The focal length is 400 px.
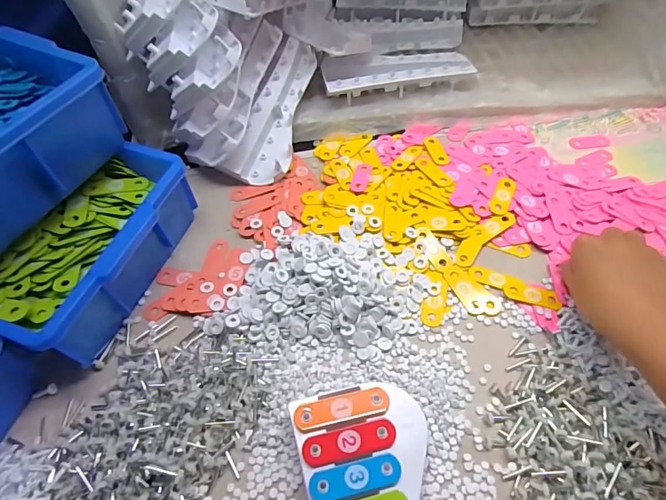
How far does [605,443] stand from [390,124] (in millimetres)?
475

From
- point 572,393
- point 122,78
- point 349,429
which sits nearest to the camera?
point 349,429

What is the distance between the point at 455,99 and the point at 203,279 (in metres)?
0.463

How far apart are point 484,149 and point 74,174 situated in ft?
1.739

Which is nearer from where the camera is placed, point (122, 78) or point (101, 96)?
point (101, 96)

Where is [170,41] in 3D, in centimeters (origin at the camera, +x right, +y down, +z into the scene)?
(-18.7, -24.0, 46.1)

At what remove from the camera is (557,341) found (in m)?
0.424

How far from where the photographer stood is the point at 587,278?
38.6 cm

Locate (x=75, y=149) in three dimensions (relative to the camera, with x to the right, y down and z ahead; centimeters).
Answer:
(-27.2, -10.6, 42.2)

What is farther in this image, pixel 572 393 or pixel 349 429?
pixel 572 393

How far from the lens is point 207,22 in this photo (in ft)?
1.480

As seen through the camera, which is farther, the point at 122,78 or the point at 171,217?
the point at 122,78

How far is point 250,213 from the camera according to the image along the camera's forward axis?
1.761 ft

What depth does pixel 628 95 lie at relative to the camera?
24.61 inches

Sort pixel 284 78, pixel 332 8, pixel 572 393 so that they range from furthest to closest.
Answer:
pixel 332 8
pixel 284 78
pixel 572 393

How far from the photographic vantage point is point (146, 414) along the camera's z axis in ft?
1.267

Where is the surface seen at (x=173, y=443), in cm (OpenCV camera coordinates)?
(-14.6, 17.7, 36.6)

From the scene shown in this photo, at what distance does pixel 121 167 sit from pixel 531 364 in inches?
20.48

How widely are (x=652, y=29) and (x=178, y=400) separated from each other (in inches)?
33.76

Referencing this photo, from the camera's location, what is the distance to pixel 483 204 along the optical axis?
0.521m

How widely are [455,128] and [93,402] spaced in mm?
592

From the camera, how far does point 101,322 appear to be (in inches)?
16.58

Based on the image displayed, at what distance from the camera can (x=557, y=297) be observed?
1.484ft
